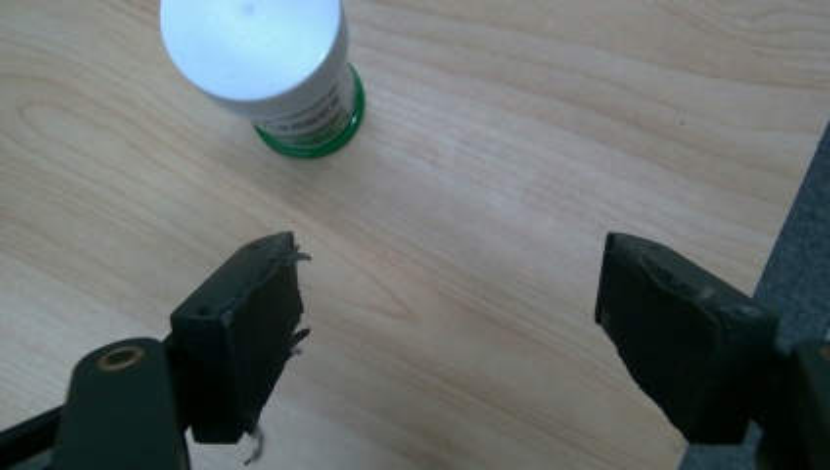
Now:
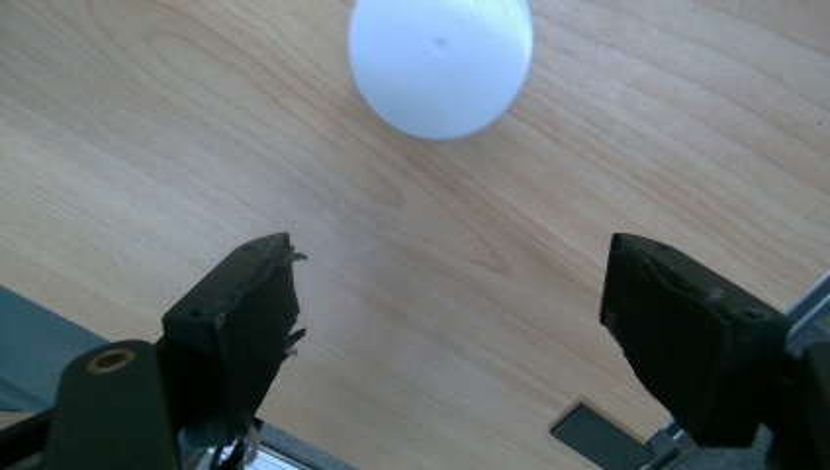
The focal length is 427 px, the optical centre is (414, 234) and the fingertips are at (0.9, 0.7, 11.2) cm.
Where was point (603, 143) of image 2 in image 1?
[485, 162]
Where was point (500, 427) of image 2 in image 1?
out of view
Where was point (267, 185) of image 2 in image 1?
[134, 244]
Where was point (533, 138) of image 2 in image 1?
[411, 164]
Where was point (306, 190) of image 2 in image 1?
[177, 246]
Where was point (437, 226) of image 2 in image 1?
[324, 271]
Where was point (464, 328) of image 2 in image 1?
[372, 399]
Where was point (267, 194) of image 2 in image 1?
[133, 255]
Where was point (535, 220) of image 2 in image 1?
[431, 251]
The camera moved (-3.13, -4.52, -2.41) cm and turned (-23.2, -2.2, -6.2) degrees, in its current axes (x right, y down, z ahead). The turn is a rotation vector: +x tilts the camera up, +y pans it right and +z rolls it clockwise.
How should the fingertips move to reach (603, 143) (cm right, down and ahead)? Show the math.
In image 1: (485, 162)
Lens distortion: small
With the camera's turn undone = (485, 162) rotated by (23.2, 2.2, 6.2) degrees = (535, -31)
Disparity in y = -31 − 143 = -174 px
Pixels from centre = -31 − 234 = -265 px
Depth = (focal length × move down − pixels from centre × move ahead) ÷ disparity = (427 × (-4.52) − (-265) × (-2.41)) ÷ (-174) = (-1930.04 − 638.65) ÷ (-174) = -2568.69 ÷ (-174) = 14.8 cm
Right of the camera = (x − centre x) × depth ÷ focal length = (603 − 414) × 14.8 ÷ 427 = 6.6 cm
Down from the camera = (y − centre y) × depth ÷ focal length = (143 − 234) × 14.8 ÷ 427 = -3.2 cm
From the fingertips = (right, down, depth) − fingertips = (6.6, -3.2, 14.8) − (0.9, 0.7, 11.2) = (5.7, -3.9, 3.6) cm
Would closing now pinch that exact spot? no
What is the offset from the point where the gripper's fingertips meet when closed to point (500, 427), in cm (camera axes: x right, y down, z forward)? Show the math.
In image 1: out of view, so can't triangulate
Depth ≈ 19.1 cm
Right of the camera = (x − centre x) × depth ÷ focal length = (500 − 414) × 19.1 ÷ 427 = 3.8 cm
Down from the camera = (y − centre y) × depth ÷ focal length = (427 − 234) × 19.1 ÷ 427 = 8.6 cm
From the fingertips = (right, down, depth) − fingertips = (3.8, 8.6, 19.1) − (0.9, 0.7, 11.2) = (2.9, 7.9, 7.9) cm
Would closing now pinch that exact spot? no
